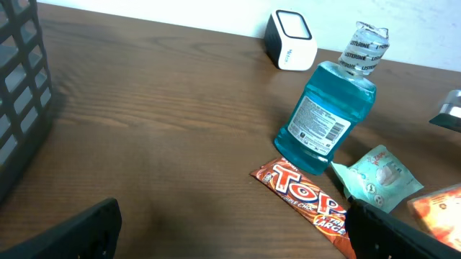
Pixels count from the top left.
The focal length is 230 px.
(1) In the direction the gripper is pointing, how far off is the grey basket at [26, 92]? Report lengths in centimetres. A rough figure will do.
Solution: About 12 centimetres
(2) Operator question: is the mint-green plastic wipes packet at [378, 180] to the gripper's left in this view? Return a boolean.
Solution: False
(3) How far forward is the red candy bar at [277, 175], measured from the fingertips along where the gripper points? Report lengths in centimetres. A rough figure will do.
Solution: About 15 centimetres
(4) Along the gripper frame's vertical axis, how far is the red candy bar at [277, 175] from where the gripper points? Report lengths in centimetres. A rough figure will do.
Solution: 10 centimetres down
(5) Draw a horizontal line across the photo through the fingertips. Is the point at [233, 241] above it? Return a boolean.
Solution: False
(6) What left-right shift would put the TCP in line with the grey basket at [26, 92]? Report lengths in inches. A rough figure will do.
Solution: 7 inches left
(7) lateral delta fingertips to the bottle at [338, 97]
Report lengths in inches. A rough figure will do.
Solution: 4 inches right
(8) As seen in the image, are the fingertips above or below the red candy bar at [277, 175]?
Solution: Below
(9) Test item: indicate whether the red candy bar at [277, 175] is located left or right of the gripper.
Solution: Right
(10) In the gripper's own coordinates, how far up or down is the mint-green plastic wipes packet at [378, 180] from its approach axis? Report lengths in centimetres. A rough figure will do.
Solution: 11 centimetres down
